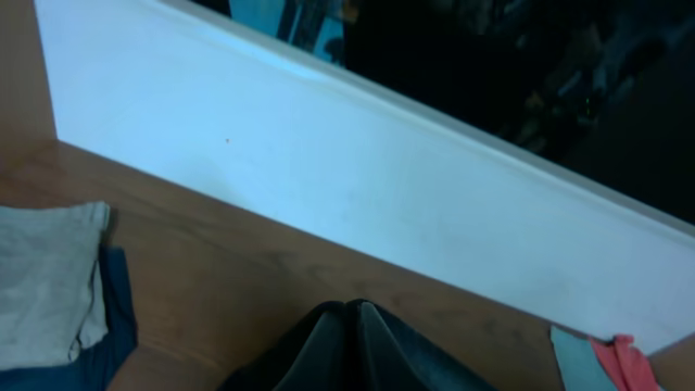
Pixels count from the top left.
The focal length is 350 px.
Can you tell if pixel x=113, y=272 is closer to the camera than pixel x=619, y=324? yes
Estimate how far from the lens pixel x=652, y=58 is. approximately 68.9 centimeters
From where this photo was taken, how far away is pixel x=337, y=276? approximately 77.8 centimeters
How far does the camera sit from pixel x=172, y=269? approximately 64.5 centimeters
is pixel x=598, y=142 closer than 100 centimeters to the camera yes
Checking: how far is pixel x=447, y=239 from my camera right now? approximately 79.8 centimeters
